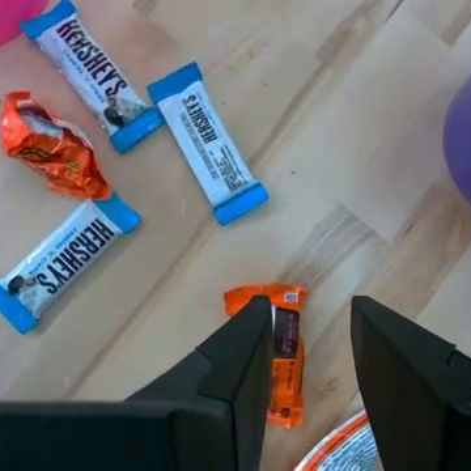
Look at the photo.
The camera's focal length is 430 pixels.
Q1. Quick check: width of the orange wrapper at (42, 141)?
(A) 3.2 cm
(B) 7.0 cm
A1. A

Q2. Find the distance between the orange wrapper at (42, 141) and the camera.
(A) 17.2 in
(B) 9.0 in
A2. B

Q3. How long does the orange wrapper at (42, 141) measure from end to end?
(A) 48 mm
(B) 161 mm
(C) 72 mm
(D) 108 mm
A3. C

